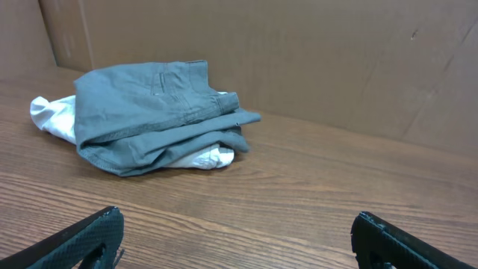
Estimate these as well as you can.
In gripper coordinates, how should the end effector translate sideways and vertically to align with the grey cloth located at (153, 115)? 130 millimeters left and 61 millimeters down
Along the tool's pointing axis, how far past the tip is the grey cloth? 270 millimeters
